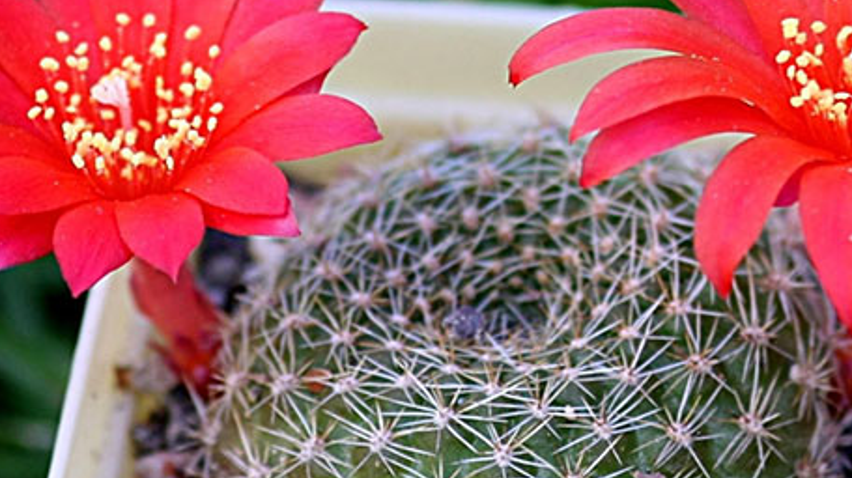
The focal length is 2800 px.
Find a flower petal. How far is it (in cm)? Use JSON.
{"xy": [630, 36], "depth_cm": 18.5}
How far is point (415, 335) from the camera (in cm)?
19.8
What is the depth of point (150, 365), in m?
0.216
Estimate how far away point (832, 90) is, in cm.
19.5
